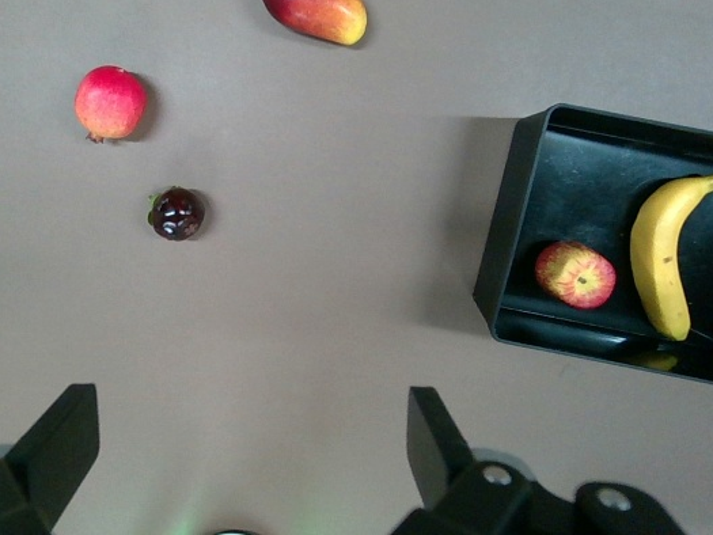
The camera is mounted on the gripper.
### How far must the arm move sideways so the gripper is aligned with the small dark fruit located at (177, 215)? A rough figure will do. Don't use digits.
One hundred eleven millimetres left

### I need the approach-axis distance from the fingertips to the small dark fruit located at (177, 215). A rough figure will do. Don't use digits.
Four hundred twenty-seven millimetres

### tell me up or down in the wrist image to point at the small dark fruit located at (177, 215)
Up

